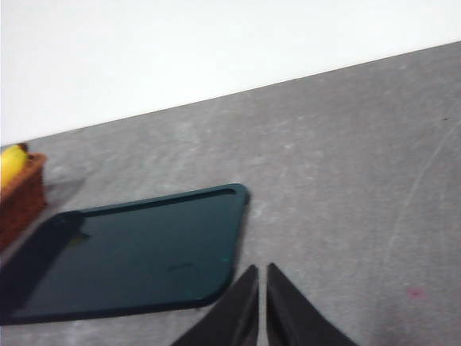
You're trying to reach the basket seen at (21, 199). Move left or right?

left

